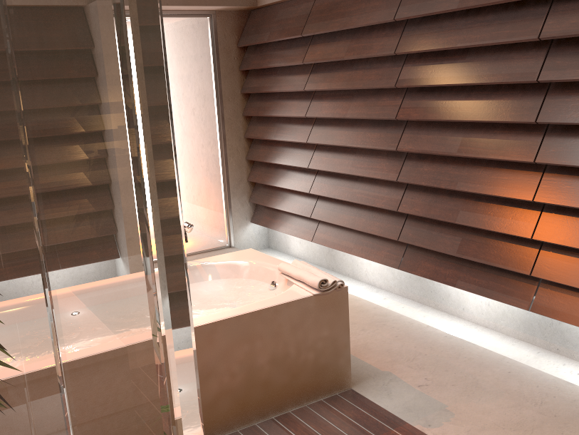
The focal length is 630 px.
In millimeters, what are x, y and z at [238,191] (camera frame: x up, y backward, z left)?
(228, -5568, 446)

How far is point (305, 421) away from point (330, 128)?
2385 mm

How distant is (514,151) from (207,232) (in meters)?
3.00

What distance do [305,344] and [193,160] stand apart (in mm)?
2915

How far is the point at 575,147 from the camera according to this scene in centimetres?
291

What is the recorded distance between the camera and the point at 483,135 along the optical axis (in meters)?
3.37

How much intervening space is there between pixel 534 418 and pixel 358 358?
93cm

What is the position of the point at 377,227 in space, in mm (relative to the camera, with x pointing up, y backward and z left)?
(-69, -4183, -579)

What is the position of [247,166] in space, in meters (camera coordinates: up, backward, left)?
(0.45, -5.57, 0.37)

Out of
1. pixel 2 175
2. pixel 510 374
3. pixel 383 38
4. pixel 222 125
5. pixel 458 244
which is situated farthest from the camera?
pixel 222 125

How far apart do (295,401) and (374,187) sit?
6.02 feet

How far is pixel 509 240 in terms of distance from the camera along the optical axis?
334 cm

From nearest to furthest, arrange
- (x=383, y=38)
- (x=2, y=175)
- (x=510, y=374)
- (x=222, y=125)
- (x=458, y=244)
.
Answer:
(x=2, y=175), (x=510, y=374), (x=458, y=244), (x=383, y=38), (x=222, y=125)

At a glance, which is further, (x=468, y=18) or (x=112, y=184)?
(x=468, y=18)

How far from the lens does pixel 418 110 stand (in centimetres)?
370

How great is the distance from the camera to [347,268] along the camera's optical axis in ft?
15.8

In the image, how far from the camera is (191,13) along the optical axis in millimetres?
5101

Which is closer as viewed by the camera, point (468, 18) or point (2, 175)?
point (2, 175)

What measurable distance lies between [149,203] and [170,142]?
0.11ft

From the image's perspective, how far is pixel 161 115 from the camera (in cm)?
32

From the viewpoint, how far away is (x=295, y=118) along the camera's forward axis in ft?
16.2

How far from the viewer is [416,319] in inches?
154

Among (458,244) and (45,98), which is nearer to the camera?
(45,98)
